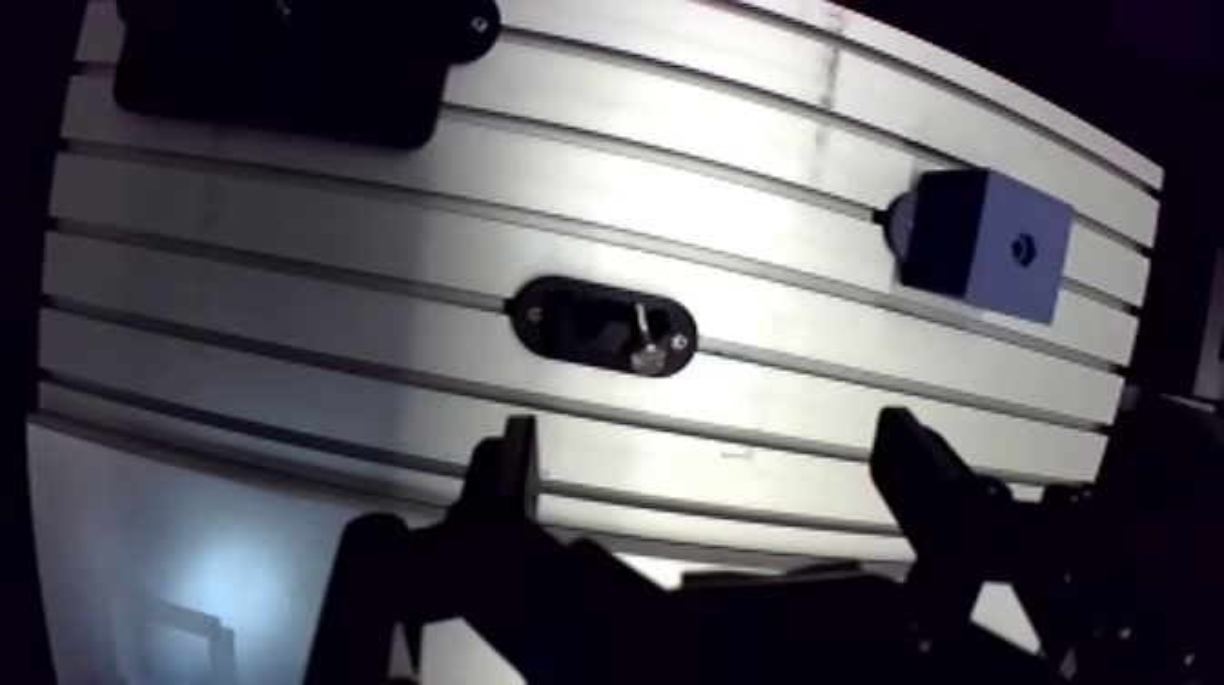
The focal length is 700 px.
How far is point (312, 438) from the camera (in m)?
0.389
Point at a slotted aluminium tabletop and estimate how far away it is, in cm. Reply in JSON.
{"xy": [274, 274], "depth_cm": 36.7}
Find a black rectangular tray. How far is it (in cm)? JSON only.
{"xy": [274, 71], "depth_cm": 33.7}
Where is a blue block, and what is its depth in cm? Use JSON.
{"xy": [957, 254], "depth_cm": 34.9}
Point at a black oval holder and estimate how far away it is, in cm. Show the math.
Pixel: (572, 321)
Endpoints: (593, 365), (608, 286)
Size in the image = sqrt((608 - 593)^2 + (365 - 286)^2) = 80 px
Real size ≈ 4.4 cm
Depth = focal length * real size / size in the image = 700 * 4.4 / 80 = 38.5 cm
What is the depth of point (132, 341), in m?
0.363
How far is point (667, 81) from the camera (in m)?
0.371
